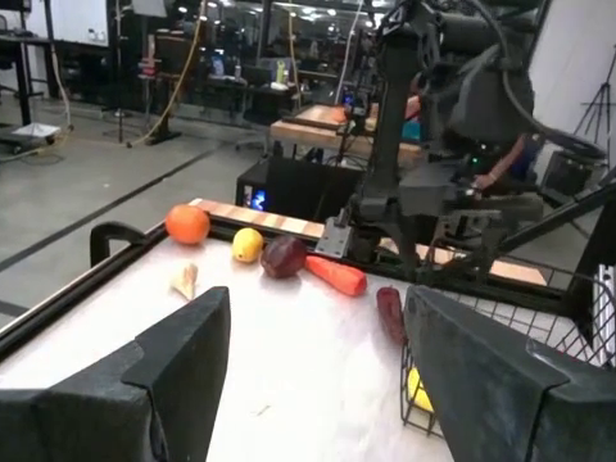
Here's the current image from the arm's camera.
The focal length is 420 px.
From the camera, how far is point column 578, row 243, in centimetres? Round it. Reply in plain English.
The camera sees point column 578, row 243 at a depth of 350 cm.
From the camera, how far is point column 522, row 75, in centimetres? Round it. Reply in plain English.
The camera sees point column 522, row 75 at a depth of 36 cm.
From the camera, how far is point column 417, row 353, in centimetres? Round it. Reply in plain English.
The camera sees point column 417, row 353 at a depth of 10 cm.
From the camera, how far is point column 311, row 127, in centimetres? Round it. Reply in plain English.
The camera sees point column 311, row 127 at a depth of 212 cm.
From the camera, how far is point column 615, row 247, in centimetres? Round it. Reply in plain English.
The camera sees point column 615, row 247 at a depth of 67 cm.
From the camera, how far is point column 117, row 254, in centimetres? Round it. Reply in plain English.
The camera sees point column 117, row 254 at a depth of 65 cm.
